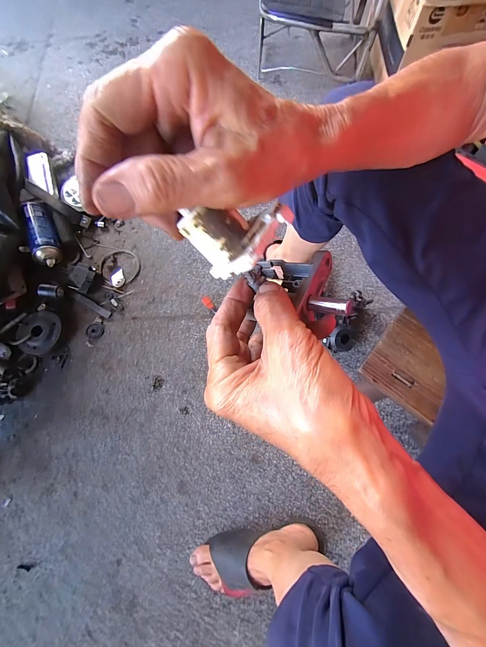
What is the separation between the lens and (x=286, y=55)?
1.026 metres

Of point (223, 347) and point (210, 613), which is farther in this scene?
point (210, 613)

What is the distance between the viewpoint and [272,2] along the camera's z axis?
31.50 inches

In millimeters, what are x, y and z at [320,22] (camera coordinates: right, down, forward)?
(214, -830, 788)

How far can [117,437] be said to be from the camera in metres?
0.612

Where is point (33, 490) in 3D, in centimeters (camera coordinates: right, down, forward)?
(-43.7, 34.9, 59.6)

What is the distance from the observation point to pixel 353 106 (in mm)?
163

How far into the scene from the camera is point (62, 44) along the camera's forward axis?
1.081 m

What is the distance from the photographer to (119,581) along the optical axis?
536 millimetres

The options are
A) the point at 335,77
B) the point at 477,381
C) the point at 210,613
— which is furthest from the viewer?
the point at 335,77

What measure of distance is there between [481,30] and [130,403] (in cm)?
123.6

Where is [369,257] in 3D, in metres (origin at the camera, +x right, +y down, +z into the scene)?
(0.159, -0.082, 0.358)

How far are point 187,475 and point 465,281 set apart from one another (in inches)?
22.70

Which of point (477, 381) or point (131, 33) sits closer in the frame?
point (477, 381)

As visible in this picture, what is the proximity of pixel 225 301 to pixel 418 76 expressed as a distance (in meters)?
0.203

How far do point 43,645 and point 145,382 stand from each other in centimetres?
49.3

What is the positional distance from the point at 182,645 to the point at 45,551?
0.313m

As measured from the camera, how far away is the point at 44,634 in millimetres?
527

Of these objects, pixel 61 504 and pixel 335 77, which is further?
pixel 335 77

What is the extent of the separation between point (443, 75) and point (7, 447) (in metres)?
0.895

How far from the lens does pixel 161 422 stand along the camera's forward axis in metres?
0.612

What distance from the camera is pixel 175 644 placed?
50.6 cm

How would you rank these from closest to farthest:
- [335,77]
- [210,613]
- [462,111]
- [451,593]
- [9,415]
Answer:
[451,593], [462,111], [210,613], [9,415], [335,77]
